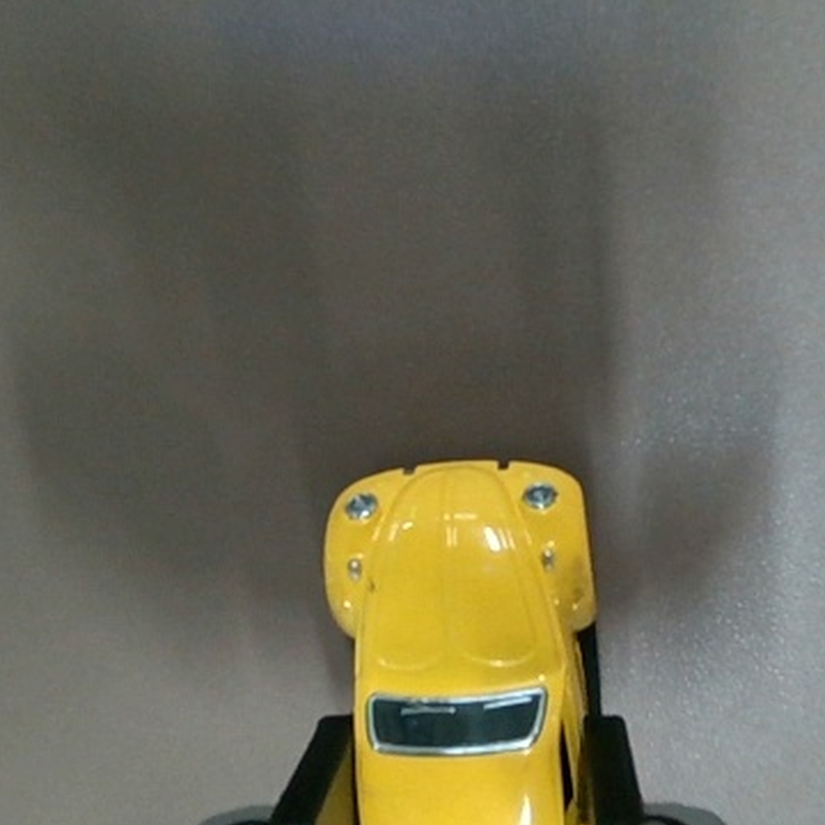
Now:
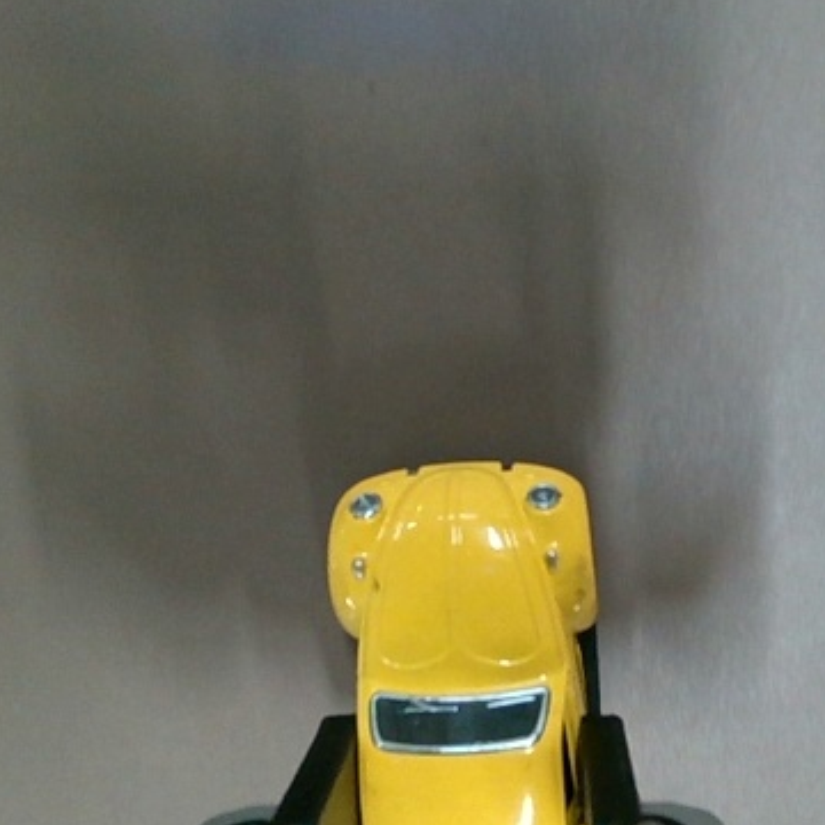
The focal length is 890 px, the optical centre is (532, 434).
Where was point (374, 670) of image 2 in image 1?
moved
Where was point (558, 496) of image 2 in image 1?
moved
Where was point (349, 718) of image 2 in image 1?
on the gripper
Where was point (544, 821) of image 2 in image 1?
moved
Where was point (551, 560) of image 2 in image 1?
moved
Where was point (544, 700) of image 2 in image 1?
moved
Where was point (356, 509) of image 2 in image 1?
moved
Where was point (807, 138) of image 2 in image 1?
out of view
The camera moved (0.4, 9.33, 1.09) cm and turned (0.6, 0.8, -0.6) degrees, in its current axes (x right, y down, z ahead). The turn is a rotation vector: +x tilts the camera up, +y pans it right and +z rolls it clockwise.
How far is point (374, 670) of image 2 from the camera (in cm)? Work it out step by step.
In image 1: it moved, so can't triangulate
Estimated depth ≈ 13.7 cm
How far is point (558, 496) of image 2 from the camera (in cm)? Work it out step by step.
In image 1: it moved, so can't triangulate
Estimated depth ≈ 14.6 cm
